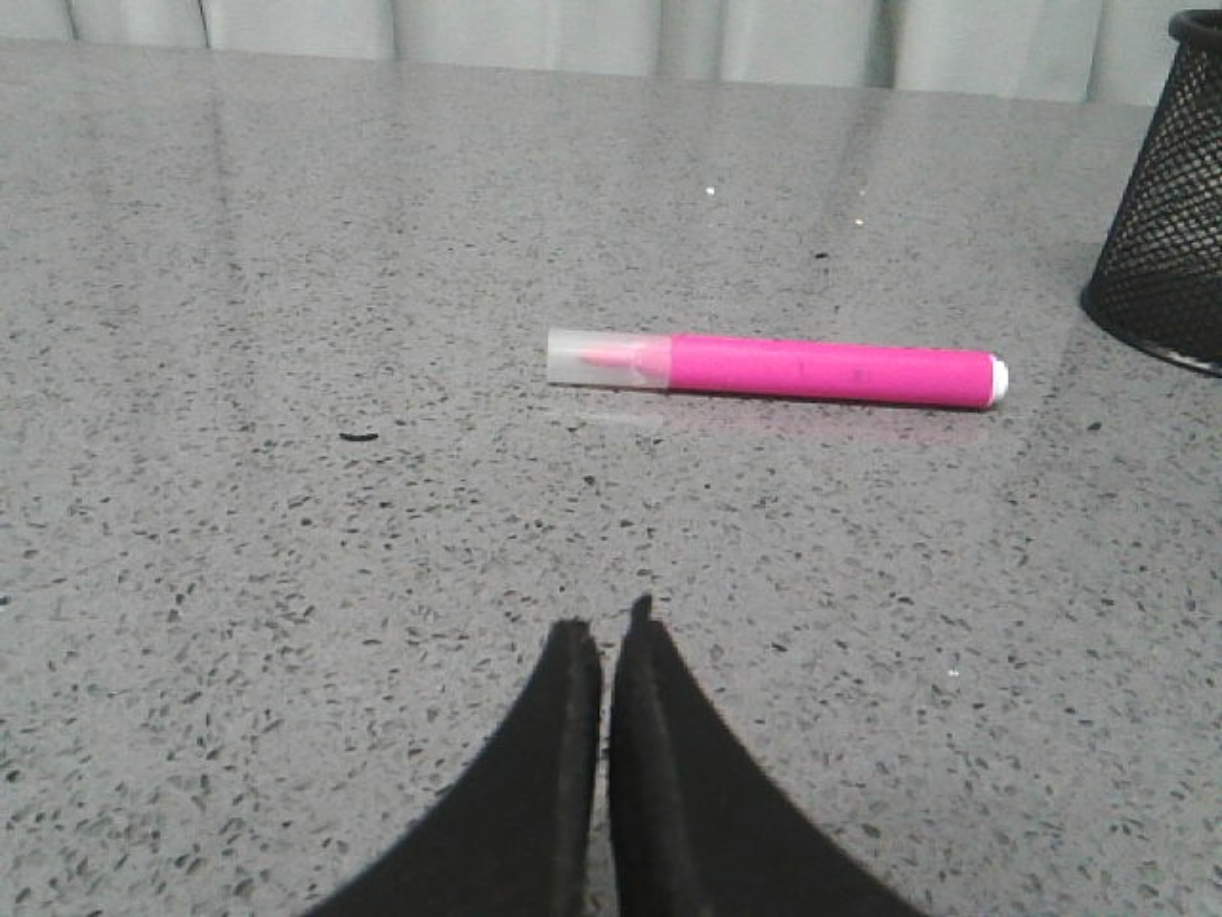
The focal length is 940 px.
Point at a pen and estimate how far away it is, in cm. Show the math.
Pixel: (583, 358)
Edge pixels: (549, 354), (1007, 381)
Apparent span = sqrt((1007 - 549)^2 + (381 - 354)^2) = 459 px
Real span ≈ 12.9 cm
Distance = focal length * real span / apparent span = 940 * 12.9 / 459 = 26.4 cm
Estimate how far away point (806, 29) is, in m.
0.564
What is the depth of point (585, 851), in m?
0.069
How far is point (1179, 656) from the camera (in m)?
0.196
